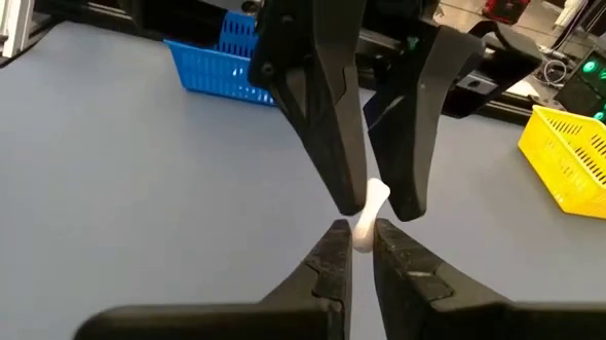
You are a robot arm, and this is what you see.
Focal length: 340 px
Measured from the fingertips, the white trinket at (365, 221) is 0.007m away.
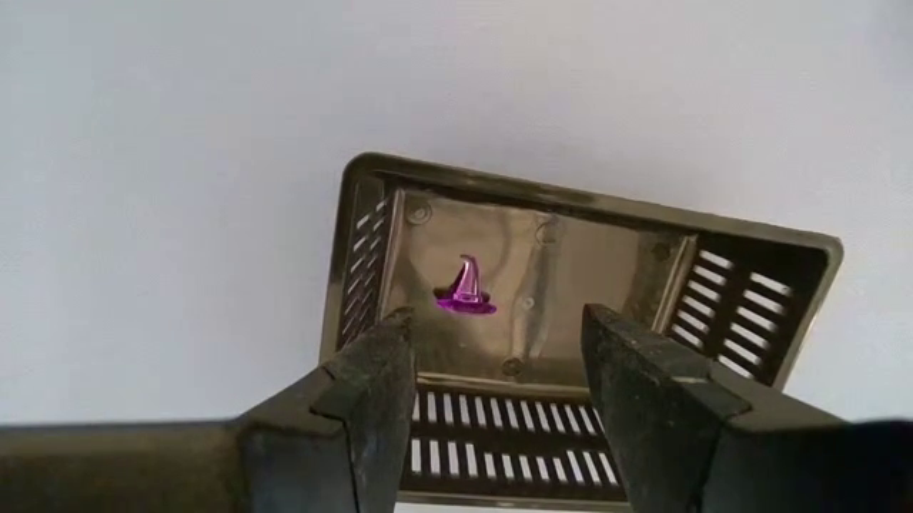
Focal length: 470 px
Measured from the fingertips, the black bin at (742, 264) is 0.113m away.
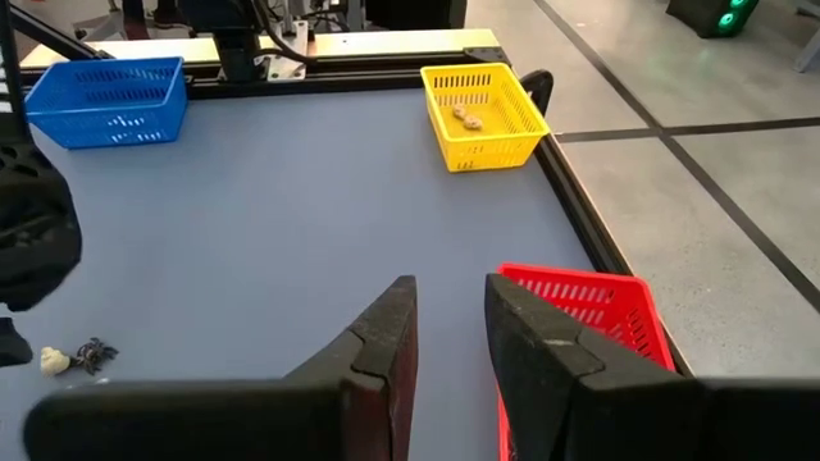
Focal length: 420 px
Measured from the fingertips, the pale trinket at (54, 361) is 0.346m away.
